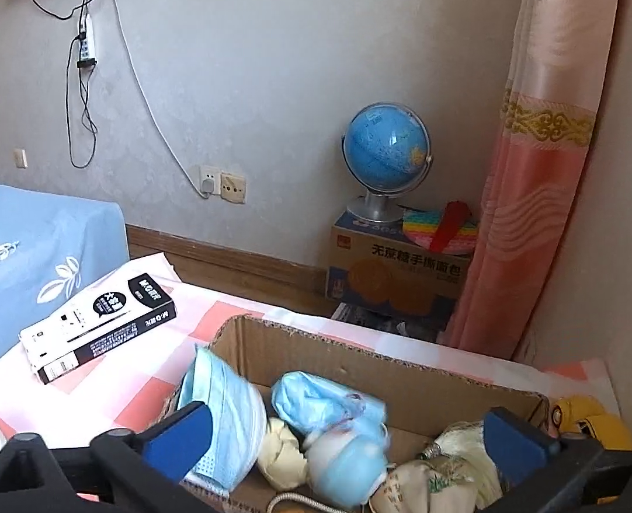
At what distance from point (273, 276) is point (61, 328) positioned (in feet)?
3.49

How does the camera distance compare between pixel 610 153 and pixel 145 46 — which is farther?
pixel 145 46

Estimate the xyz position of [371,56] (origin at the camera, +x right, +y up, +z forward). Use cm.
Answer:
(13.1, 51.8, 103.0)

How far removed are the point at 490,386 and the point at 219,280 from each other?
48.91 inches

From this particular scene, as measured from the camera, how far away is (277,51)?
3.613 ft

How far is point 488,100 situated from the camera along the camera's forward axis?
38.46 inches

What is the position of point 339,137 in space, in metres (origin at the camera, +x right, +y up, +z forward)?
(0.060, 0.327, 1.162)

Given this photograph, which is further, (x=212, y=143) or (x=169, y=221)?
(x=169, y=221)

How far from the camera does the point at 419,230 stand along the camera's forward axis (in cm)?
100.8

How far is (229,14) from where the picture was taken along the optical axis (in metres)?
1.09

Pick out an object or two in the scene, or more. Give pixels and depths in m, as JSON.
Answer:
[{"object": "globe", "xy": [388, 147], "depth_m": 0.929}, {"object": "printed carton", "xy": [394, 270], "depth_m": 1.001}, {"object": "box", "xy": [364, 356], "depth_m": 0.284}, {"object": "blue face mask", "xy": [225, 404], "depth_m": 0.234}, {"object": "small blue-and-white plush", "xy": [347, 468], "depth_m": 0.232}, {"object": "cream sachet", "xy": [435, 486], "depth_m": 0.219}]

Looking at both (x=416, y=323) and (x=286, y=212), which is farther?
(x=286, y=212)

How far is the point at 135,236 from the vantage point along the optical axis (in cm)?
157.3

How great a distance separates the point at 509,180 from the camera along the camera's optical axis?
664 millimetres

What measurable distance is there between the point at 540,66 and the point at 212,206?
1093 mm

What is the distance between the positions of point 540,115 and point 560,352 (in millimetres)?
365

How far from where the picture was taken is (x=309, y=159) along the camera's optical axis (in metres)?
1.22

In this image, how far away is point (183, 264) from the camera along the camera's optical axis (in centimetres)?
149.0
